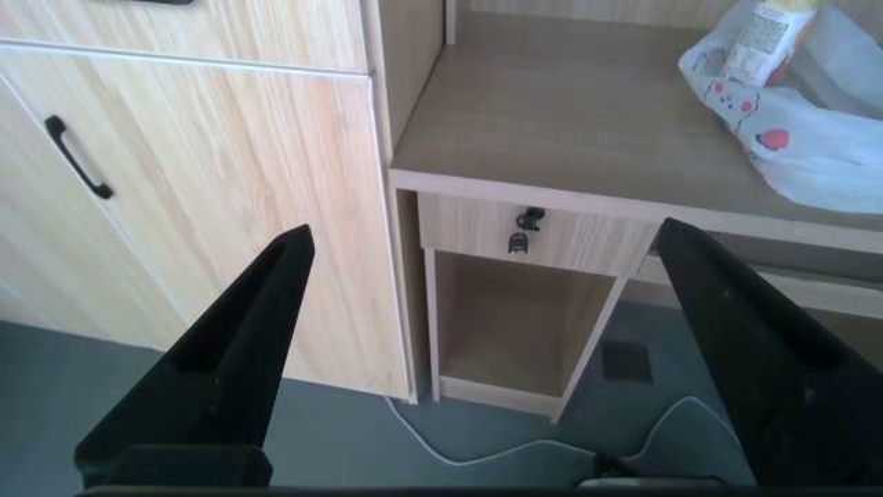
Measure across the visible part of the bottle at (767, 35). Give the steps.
Real size ≈ 6.1 cm
Edges: (747, 24), (794, 50)
Size in the image = √((794 − 747)² + (50 − 24)²) = 54 px
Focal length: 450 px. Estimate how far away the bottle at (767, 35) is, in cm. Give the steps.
Distance = focal length × real size ÷ size in the image = 450 × 6.1 ÷ 54 = 50.8 cm
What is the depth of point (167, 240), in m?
0.654
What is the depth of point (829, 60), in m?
0.528
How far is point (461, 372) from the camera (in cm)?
93.8
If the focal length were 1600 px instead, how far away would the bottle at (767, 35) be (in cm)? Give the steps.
Distance = focal length × real size ÷ size in the image = 1600 × 6.1 ÷ 54 = 180.7 cm
